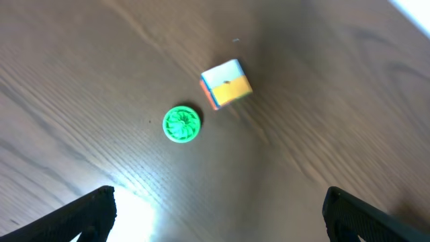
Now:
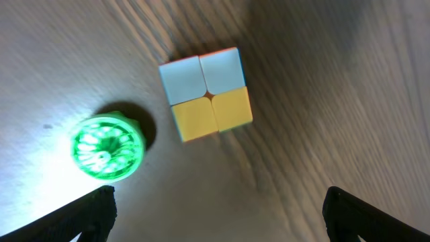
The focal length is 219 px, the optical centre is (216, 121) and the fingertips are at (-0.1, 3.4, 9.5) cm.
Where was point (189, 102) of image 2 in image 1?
[218, 86]
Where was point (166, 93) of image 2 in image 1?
[207, 84]
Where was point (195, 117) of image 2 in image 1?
[222, 93]
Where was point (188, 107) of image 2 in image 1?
[218, 88]
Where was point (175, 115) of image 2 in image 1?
[213, 93]
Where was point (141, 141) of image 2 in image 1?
[197, 116]
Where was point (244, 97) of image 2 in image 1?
[243, 79]
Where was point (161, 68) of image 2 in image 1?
[203, 74]
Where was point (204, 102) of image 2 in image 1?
[225, 85]
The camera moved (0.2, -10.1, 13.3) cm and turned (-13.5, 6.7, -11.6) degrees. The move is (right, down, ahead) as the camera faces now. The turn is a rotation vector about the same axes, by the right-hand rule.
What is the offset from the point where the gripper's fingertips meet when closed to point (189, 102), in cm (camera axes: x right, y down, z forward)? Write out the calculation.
In image 1: (218, 86)
Lens distortion: small
Without the rotation = (218, 86) rotated by (13.5, -6.7, 11.6) degrees = (205, 29)
Disparity in y = 29 - 102 = -73 px
Pixels from centre = 29 - 121 = -92 px
Depth = (focal length * move down - pixels from centre * move ahead) / disparity = (219 * (-10.1) - (-92) * 13.3) / (-73) = (-2211.9 - (-1223.6)) / (-73) = -988.3 / (-73) = 13.5 cm
Right of the camera = (x - centre x) * depth / focal length = (189 - 216) * 13.5 / 219 = -1.7 cm
Down from the camera = (y - centre y) * depth / focal length = (102 - 121) * 13.5 / 219 = -1.2 cm
Offset = (right, down, depth) - fingertips = (-1.7, -1.2, 13.5) - (-0.1, 3.4, 9.5) = (-1.6, -4.6, 4.0) cm
Is that point where the fingertips would close? no
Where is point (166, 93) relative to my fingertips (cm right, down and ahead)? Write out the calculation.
In image 1: (207, 84)
Lens distortion: small
Without the rotation = (207, 84) rotated by (13.5, -6.7, 11.6) degrees = (193, 23)
Disparity in y = 23 - 93 = -70 px
Pixels from centre = 23 - 121 = -98 px
Depth = (focal length * move down - pixels from centre * move ahead) / disparity = (219 * (-10.1) - (-98) * 13.3) / (-70) = (-2211.9 - (-1303.4)) / (-70) = -908.5 / (-70) = 13.0 cm
Right of the camera = (x - centre x) * depth / focal length = (166 - 216) * 13.0 / 219 = -3.0 cm
Down from the camera = (y - centre y) * depth / focal length = (93 - 121) * 13.0 / 219 = -1.7 cm
Offset = (right, down, depth) - fingertips = (-3.0, -1.7, 13.0) - (-0.1, 3.4, 9.5) = (-2.9, -5.1, 3.5) cm
Is that point where the fingertips would close? no
